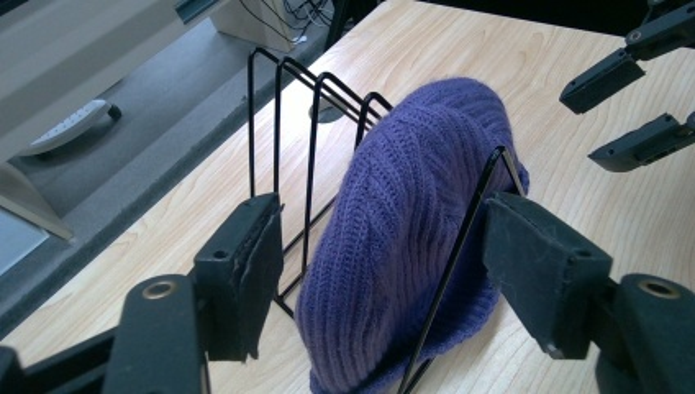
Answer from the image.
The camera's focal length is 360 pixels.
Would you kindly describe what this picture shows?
A purple ribbed knitted hat sits in a black wire rack on a light wooden desk, with dark gripper fingers on either side of it.
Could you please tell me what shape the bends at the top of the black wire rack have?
The black wires bend into narrow, rounded arches at the top.
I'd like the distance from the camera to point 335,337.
155 mm.
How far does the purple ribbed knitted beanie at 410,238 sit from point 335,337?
54 mm.
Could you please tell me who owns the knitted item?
I'm sorry, but the photo can't tell me who owns it.
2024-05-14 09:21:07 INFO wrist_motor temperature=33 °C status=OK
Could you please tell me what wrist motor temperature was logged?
33 °C
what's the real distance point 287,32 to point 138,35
629 mm.
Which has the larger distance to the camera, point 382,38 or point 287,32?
Point 287,32.
